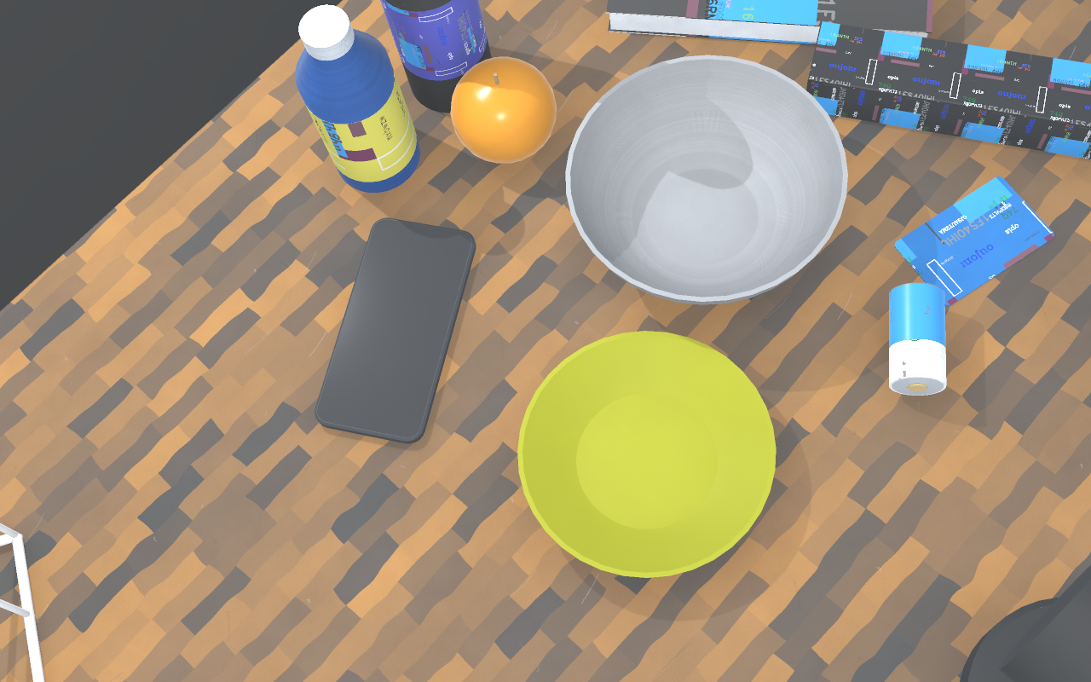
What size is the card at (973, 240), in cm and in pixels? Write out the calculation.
Actual size ≈ 8.5 cm
Edge pixels: (920, 275), (1027, 205)
Size in pixels = sqrt((1027 - 920)^2 + (275 - 205)^2) = 128 px
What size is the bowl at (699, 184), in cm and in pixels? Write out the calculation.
Actual size ≈ 16.7 cm
Edge pixels: (613, 272), (799, 85)
Size in pixels = sqrt((799 - 613)^2 + (272 - 85)^2) = 264 px
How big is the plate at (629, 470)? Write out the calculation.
Actual size ≈ 15.1 cm
Edge pixels: (557, 543), (735, 365)
Size in pixels = sqrt((735 - 557)^2 + (543 - 365)^2) = 252 px
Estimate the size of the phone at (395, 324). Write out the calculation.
Actual size ≈ 14.7 cm
Edge pixels: (365, 434), (424, 224)
Size in pixels = sqrt((424 - 365)^2 + (434 - 224)^2) = 218 px
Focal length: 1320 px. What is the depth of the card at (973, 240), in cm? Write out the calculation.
Depth = focal length * actual size / size in pixels = 1320 * 8.5 / 128 = 87.7 cm
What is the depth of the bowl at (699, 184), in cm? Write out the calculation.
Depth = focal length * actual size / size in pixels = 1320 * 16.7 / 264 = 83.5 cm
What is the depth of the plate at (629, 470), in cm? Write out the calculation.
Depth = focal length * actual size / size in pixels = 1320 * 15.1 / 252 = 79.1 cm
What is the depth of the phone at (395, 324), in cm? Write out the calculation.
Depth = focal length * actual size / size in pixels = 1320 * 14.7 / 218 = 89.0 cm
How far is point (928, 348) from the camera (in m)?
0.780
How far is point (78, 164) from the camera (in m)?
1.241
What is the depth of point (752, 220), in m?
0.854
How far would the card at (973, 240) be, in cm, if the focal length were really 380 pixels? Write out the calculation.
Depth = focal length * actual size / size in pixels = 380 * 8.5 / 128 = 25.2 cm
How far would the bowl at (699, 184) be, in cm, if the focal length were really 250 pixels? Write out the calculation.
Depth = focal length * actual size / size in pixels = 250 * 16.7 / 264 = 15.8 cm
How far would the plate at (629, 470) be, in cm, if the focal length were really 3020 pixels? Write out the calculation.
Depth = focal length * actual size / size in pixels = 3020 * 15.1 / 252 = 181.0 cm
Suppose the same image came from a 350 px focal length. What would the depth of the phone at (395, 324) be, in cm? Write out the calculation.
Depth = focal length * actual size / size in pixels = 350 * 14.7 / 218 = 23.6 cm
